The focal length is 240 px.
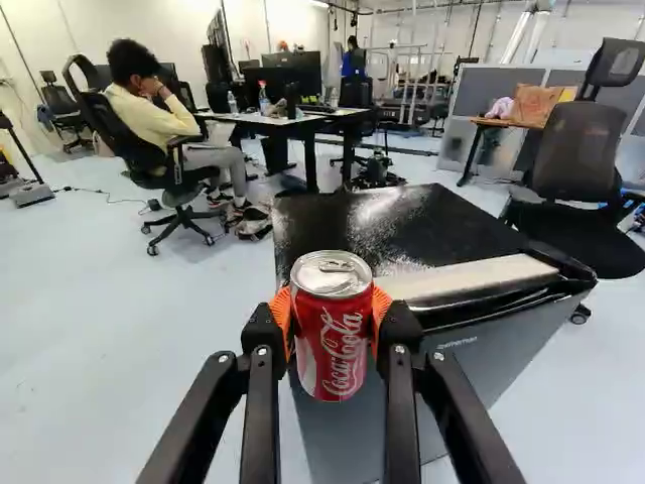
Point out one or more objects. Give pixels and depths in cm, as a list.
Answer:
- small black fridge (403, 227): 48.7 cm
- red drink can (341, 348): 16.4 cm

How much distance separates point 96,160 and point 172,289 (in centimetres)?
430.9

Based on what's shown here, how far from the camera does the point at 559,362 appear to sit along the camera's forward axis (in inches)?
43.12

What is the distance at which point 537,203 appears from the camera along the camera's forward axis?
3.398 feet

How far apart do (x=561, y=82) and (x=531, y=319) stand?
134.06 inches

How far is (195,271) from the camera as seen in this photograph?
5.368ft

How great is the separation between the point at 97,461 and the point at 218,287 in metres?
0.885

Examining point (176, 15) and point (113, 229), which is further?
point (176, 15)

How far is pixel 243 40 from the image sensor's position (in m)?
6.039

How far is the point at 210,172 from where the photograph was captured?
175.7 centimetres

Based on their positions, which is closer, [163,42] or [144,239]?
[144,239]

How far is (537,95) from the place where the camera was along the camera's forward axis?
2066 mm

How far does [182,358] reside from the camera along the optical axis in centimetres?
112.0

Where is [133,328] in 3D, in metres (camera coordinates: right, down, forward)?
(-1.052, 0.395, 1.257)

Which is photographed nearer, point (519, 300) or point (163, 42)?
point (519, 300)

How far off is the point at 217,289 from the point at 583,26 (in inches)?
364.91

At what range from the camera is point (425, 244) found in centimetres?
43.7

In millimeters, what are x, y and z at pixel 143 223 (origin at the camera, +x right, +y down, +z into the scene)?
(-1722, -277, 2175)
